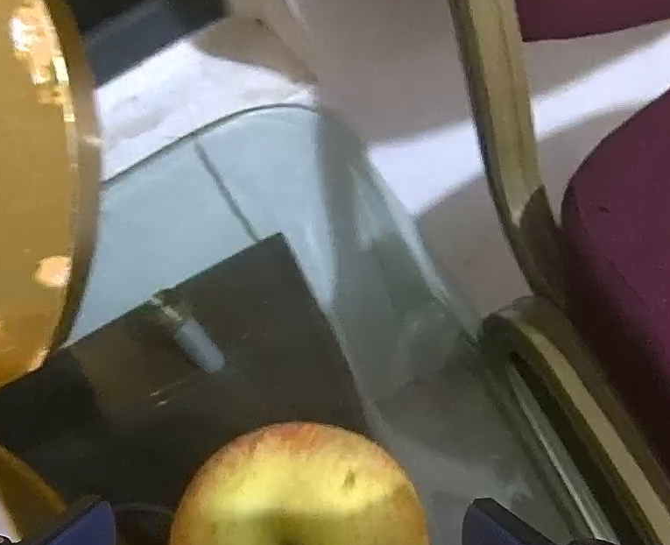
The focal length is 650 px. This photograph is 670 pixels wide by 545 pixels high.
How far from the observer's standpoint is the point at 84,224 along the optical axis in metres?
0.285

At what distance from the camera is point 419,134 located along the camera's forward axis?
1.385 feet

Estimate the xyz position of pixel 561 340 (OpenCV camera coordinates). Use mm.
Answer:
(104, 29, 286)

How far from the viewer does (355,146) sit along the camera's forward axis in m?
0.416

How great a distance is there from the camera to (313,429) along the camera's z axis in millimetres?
170

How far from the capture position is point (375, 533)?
0.156m

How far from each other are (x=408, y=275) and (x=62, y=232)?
0.185 metres

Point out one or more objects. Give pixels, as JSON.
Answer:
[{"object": "glass desk", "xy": [275, 176]}]

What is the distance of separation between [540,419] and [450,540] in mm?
76

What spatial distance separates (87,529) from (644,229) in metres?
0.243

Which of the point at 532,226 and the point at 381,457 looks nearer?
the point at 381,457

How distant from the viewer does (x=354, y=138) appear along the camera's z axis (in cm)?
41.6

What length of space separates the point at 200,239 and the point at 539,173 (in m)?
0.195

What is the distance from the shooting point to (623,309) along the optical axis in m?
0.251

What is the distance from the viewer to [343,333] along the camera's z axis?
1.153 ft

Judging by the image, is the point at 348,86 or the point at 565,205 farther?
the point at 348,86

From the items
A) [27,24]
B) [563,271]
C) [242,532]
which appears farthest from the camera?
[563,271]

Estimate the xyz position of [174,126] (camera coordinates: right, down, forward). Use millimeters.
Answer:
(-106, -101, 427)
